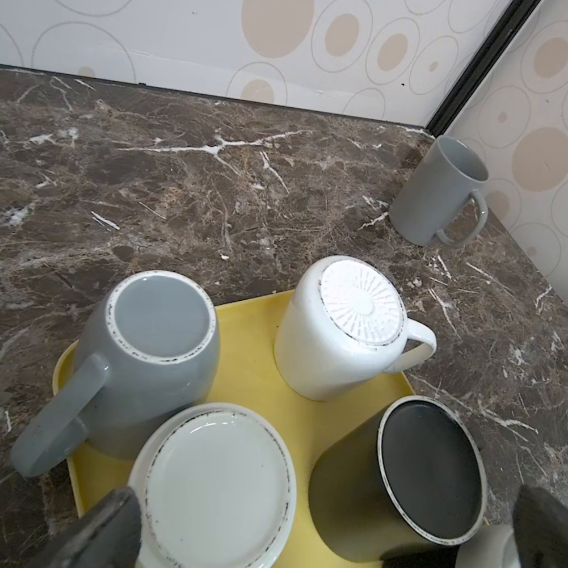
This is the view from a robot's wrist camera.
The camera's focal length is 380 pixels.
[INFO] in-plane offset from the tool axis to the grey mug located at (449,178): right: 14.8 cm and up: 0.0 cm
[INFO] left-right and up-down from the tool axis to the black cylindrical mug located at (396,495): right: 3.8 cm and down: 9.4 cm
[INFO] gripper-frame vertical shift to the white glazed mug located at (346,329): down: 5.1 cm
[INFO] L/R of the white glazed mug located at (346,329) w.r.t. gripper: right
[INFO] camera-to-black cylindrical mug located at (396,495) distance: 20.5 cm
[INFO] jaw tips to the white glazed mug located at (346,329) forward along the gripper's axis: 16.3 cm
